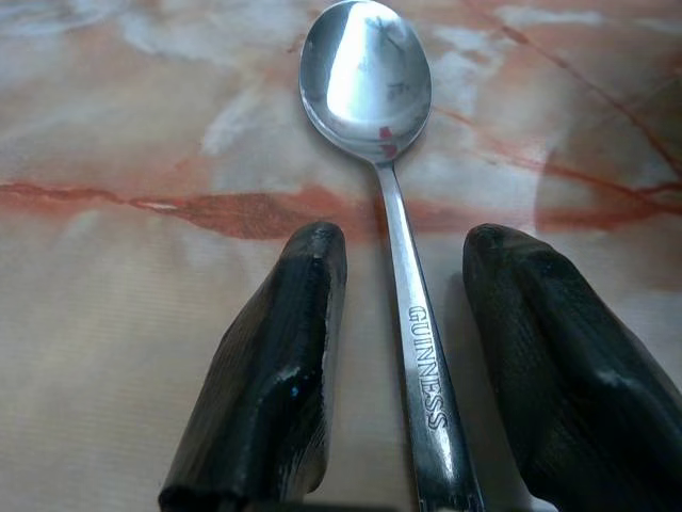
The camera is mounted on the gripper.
Question: what is distance of the spoon at (x=368, y=79) to the camera
Report lengths in mm. No need to be exact.
Answer: Approximately 126 mm

Question: What distance is the point at (x=351, y=488) from the camera at, in mm? No need to be exact.
Answer: Approximately 85 mm

